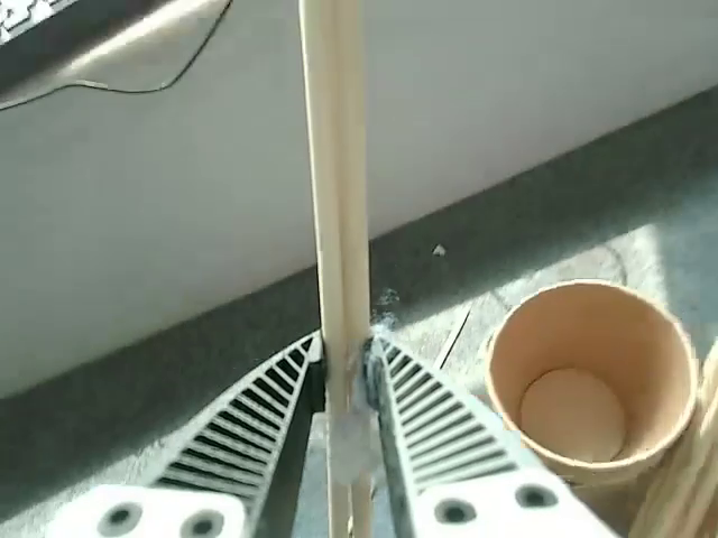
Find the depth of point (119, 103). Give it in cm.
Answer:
approx. 32.0 centimetres
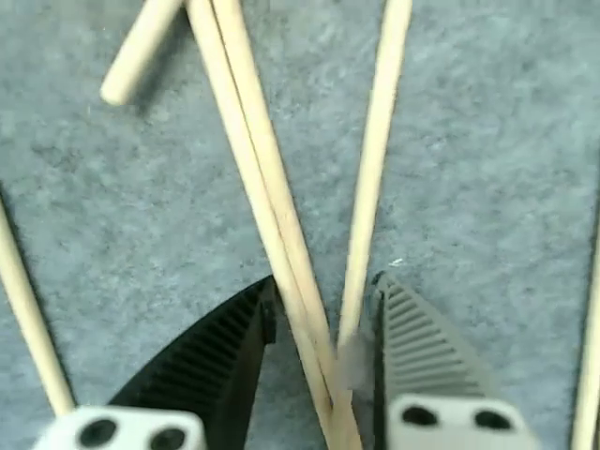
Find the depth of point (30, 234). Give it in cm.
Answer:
approx. 10.6 centimetres
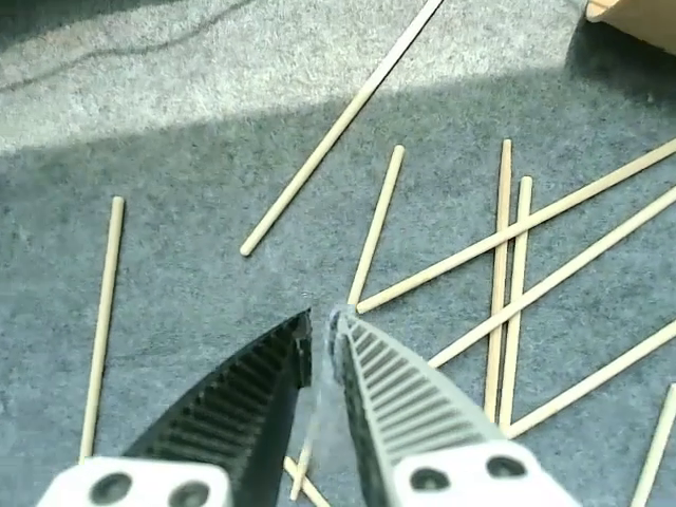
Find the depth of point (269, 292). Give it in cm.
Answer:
approx. 24.7 centimetres
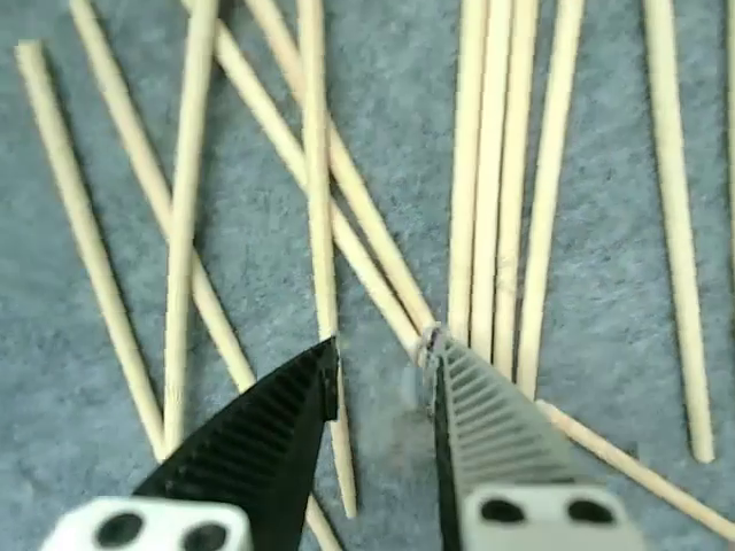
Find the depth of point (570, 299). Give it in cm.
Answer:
approx. 14.3 centimetres
